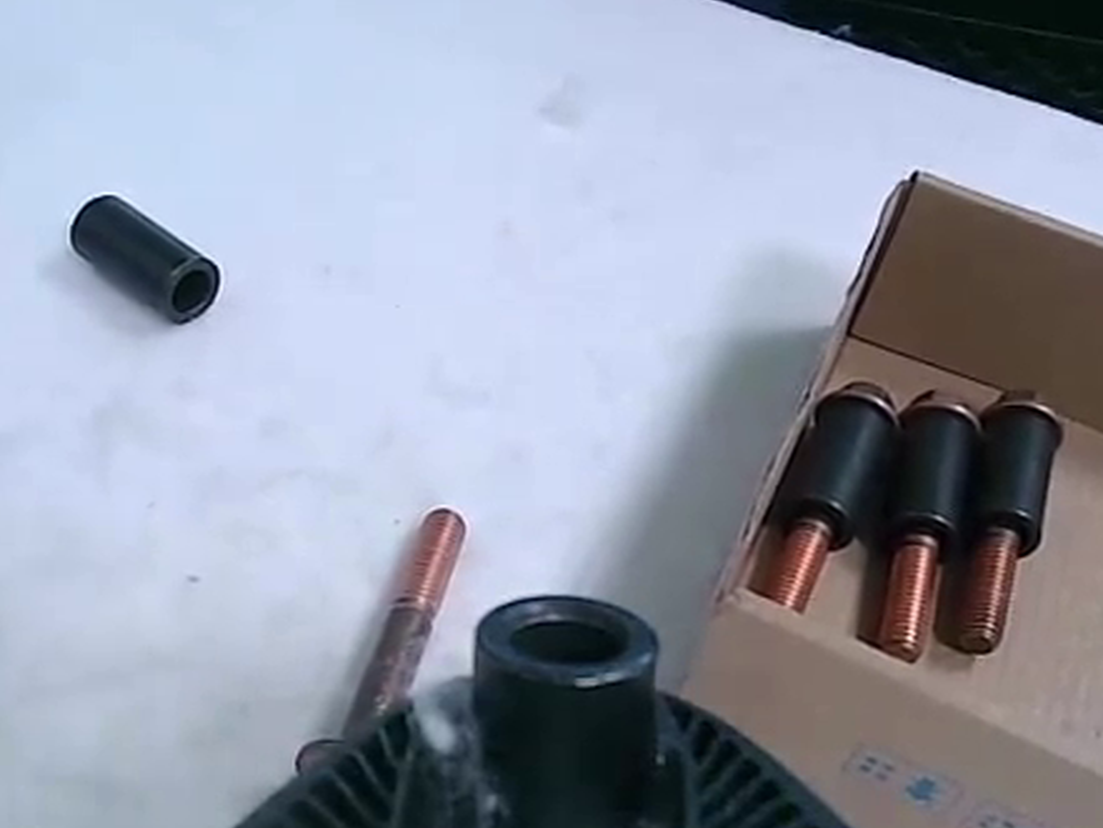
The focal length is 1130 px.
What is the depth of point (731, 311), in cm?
29.2
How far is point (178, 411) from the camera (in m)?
0.25
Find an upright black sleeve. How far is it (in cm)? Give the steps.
Position in the image: (564, 794)
Endpoints: (479, 773), (651, 789)
Size in the image = sqrt((651 - 479)**2 + (789 - 773)**2) = 173 px
True size ~ 1.9 cm
Depth = focal length * true size / size in the image = 1130 * 1.9 / 173 = 12.4 cm
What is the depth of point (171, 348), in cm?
26.3
